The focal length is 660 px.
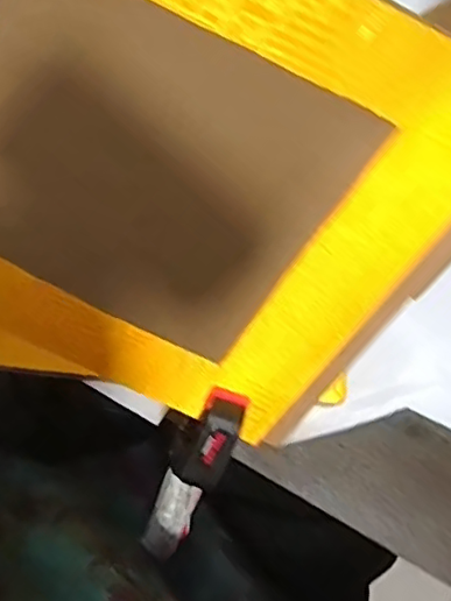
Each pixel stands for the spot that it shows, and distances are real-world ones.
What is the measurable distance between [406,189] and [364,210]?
1.7cm

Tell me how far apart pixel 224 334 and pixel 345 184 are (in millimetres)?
89

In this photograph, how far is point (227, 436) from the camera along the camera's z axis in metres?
0.32

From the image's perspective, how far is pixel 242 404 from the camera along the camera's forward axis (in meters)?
0.33

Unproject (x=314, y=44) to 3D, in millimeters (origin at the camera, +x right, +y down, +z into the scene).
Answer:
(31, -92, 235)

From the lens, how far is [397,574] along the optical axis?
1061 millimetres

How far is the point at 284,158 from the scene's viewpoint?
9.98 inches

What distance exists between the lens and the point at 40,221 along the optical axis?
0.915 feet

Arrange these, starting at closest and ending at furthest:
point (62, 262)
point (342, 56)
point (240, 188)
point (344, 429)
point (342, 56) → point (240, 188) → point (62, 262) → point (344, 429)

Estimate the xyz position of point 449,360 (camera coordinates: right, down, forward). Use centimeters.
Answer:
(13.8, 3.6, 43.1)

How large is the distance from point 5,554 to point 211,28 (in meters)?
0.23

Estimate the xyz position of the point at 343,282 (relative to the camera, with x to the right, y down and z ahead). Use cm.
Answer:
(4.9, -0.8, 28.5)

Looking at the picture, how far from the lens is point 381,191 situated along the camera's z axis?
0.26 metres

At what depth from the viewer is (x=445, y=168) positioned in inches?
10.03

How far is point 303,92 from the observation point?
0.24 meters

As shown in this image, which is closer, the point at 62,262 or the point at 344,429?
the point at 62,262

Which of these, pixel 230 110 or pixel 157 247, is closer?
pixel 230 110

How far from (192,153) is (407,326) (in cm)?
23.4

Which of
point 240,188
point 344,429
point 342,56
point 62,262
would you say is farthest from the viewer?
point 344,429

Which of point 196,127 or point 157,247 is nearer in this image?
point 196,127

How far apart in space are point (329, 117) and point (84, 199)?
0.341 feet

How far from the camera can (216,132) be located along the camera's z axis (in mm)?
248

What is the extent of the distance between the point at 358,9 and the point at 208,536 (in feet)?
0.89
